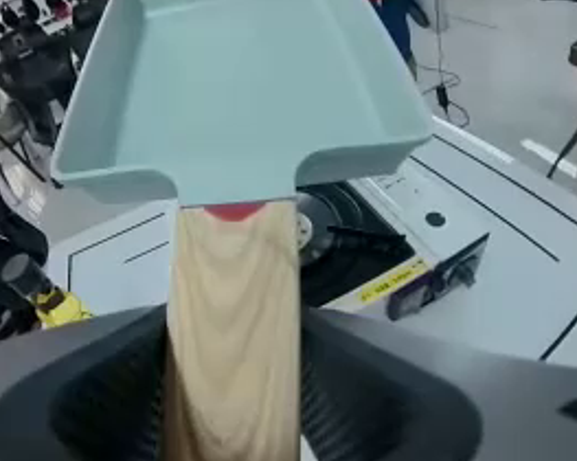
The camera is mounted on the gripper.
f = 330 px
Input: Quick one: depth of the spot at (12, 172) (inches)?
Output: 95.5 inches
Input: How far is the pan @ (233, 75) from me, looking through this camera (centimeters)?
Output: 17.3 centimeters
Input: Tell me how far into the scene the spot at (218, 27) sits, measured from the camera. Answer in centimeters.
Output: 19.0 centimeters
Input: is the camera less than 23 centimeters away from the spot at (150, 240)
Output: No
